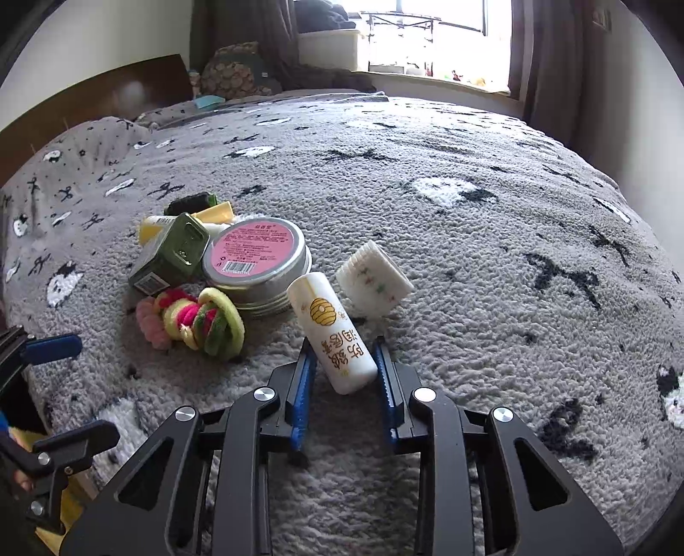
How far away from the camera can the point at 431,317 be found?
134 millimetres

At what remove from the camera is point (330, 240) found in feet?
0.623

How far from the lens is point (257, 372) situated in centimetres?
11.5

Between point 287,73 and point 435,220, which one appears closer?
point 435,220

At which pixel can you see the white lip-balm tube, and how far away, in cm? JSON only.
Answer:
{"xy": [331, 331], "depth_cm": 10.4}

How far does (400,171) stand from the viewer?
0.282 meters

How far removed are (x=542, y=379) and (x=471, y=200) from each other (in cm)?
18.7

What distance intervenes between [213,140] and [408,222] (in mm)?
524

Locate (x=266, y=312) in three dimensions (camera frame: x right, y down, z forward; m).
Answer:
(-0.041, 0.017, 0.141)

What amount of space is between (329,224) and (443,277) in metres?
0.098

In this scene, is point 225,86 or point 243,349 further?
point 225,86

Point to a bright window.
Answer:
(428,39)

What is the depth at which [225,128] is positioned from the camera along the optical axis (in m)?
0.569

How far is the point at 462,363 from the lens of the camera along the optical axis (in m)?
0.112

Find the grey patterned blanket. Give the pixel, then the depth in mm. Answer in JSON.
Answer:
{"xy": [470, 214], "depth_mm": 210}

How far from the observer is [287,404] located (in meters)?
0.076

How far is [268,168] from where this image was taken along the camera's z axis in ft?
1.005

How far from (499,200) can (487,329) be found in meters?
0.178

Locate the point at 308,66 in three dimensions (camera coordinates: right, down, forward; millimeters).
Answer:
(-200, -1327, 1225)

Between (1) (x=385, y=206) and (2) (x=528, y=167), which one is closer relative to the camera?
(1) (x=385, y=206)
